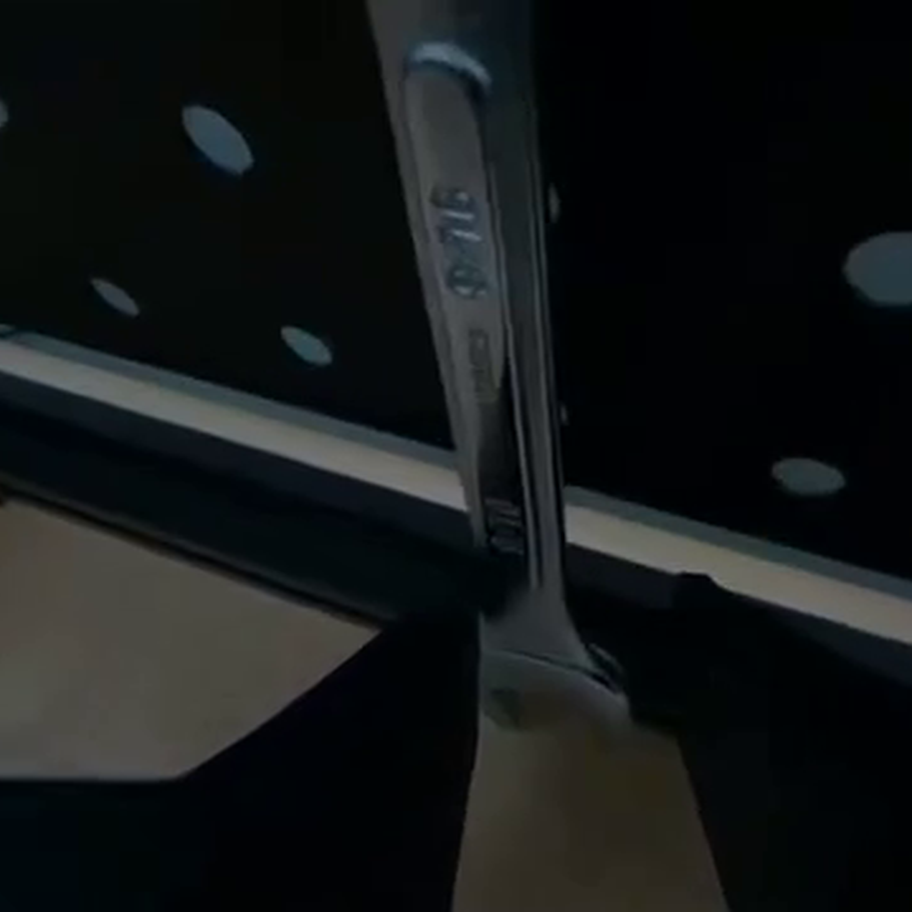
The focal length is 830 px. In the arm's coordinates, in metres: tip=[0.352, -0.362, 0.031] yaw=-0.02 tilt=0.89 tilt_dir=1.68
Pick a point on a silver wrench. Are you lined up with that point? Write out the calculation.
Silver wrench: pixel (490, 381)
Going straight down, the gripper lands at: (569, 598)
Gap right in the picture ≈ -0.004 m
Gap up in the picture ≈ 0.006 m
Picture right, in the arm's axes = (cos(yaw), sin(yaw)) = (cos(-0.02), sin(-0.02)) = (1.000, -0.020)
Picture up, in the arm's axes = (-sin(yaw), cos(yaw)) = (0.020, 1.000)
Move = gap right × picture right + gap up × picture up = -0.004 × (1.000, -0.020) + 0.006 × (0.020, 1.000) = (-0.004, 0.006) m
New position = tip + move = (0.352, -0.362) + (-0.004, 0.006) = (0.348, -0.356) m
Distance to move = √((-0.004)² + 0.006²) = 0.007 m
Lined up (within 0.02 m)? 0.007 < 0.02, so yes
